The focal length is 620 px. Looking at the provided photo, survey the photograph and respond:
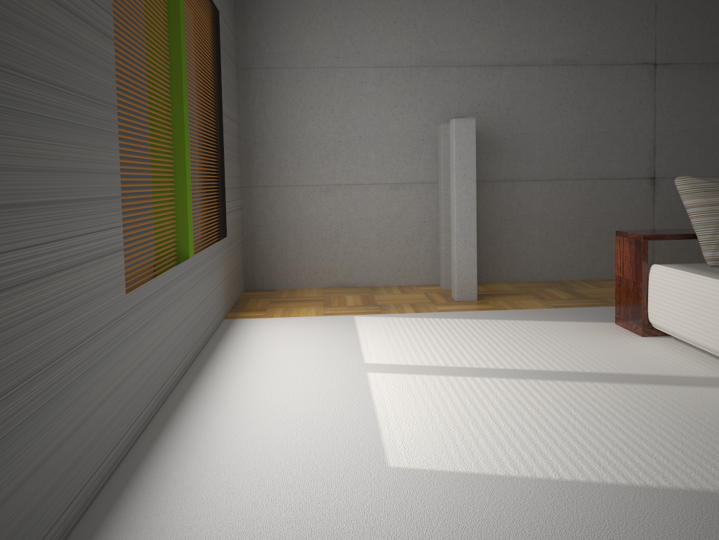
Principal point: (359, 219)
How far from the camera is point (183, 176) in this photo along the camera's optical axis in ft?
12.7

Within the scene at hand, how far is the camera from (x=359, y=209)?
6.57m

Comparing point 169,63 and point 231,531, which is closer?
point 231,531

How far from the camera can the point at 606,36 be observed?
6611 mm

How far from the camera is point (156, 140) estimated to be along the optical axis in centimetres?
386

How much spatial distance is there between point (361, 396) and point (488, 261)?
12.2 feet

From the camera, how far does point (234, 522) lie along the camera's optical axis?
2083 mm

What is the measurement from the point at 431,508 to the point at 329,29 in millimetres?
5254

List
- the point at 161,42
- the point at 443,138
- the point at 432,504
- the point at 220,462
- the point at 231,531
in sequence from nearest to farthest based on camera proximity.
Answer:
the point at 231,531 → the point at 432,504 → the point at 220,462 → the point at 161,42 → the point at 443,138

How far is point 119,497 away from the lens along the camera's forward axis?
7.43ft

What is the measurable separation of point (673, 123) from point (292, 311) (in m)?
4.58

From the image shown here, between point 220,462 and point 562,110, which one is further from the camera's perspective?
point 562,110

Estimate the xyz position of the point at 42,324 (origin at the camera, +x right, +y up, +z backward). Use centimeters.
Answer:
(-95, -31, -187)

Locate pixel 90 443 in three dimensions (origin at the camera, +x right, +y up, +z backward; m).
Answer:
(-0.96, -0.80, -2.22)

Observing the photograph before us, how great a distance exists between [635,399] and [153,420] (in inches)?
94.3

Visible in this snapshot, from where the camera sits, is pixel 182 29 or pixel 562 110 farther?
pixel 562 110

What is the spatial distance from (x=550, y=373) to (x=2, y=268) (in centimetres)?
292

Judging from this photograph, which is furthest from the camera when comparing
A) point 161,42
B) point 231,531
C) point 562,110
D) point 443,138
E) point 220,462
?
point 562,110

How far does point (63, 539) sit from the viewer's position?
1977 mm

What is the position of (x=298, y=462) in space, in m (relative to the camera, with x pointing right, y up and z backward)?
(-0.25, -0.98, -2.52)

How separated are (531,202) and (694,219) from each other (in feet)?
8.27

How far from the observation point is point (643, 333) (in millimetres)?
4342

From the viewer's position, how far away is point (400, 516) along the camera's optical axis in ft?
6.88
